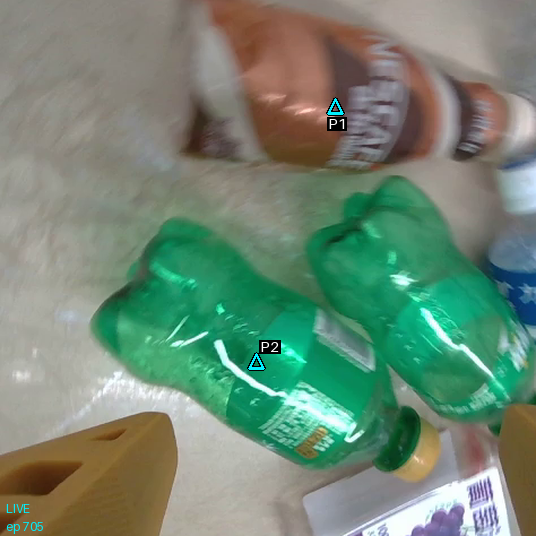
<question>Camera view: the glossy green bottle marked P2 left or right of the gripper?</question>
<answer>left</answer>
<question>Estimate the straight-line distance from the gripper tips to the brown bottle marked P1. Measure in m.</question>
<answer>approx. 0.106 metres</answer>
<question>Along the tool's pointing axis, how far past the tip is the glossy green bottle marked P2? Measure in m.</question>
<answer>approx. 0.058 metres</answer>
